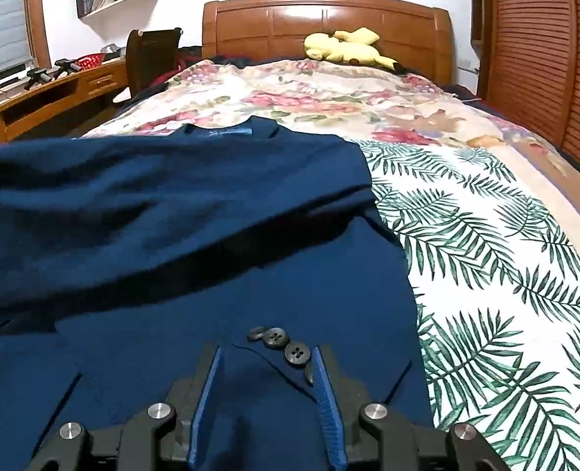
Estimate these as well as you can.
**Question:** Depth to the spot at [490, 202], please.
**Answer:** 332 mm.

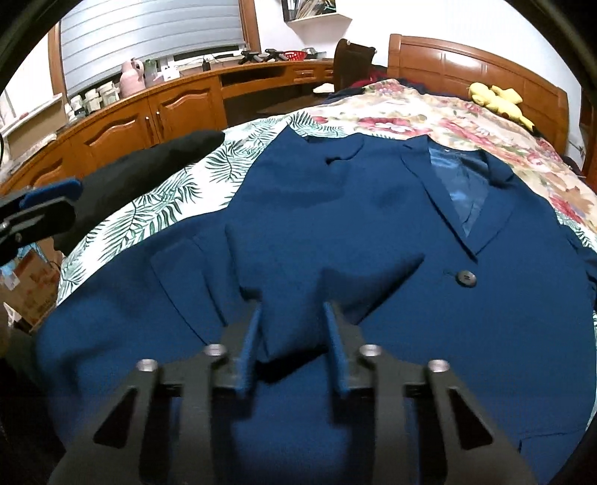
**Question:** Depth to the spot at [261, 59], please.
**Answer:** 1126 mm.

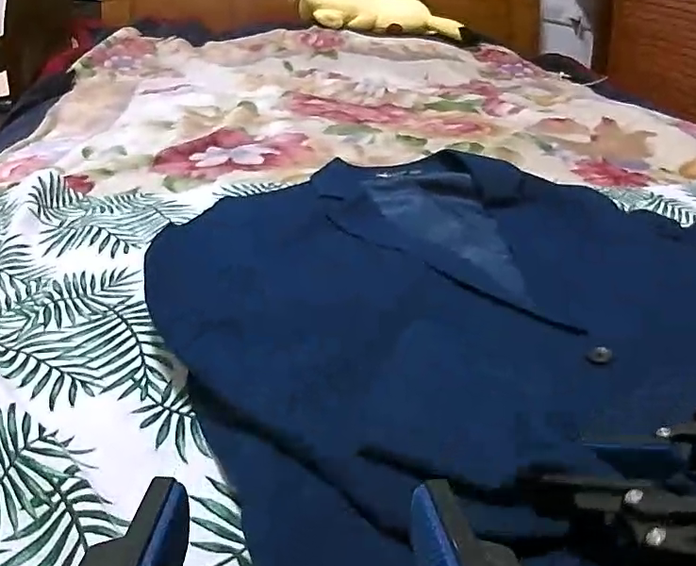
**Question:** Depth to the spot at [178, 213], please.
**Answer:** 545 mm.

